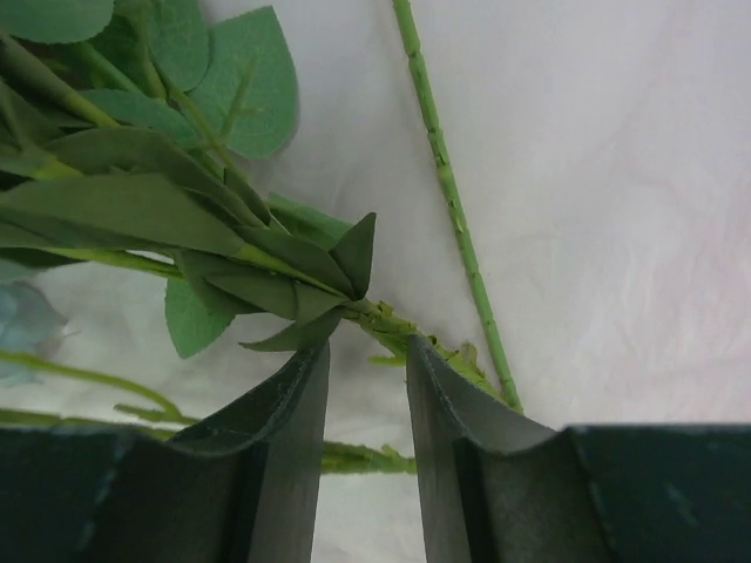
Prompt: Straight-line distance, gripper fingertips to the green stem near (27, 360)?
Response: Around 9.4 cm.

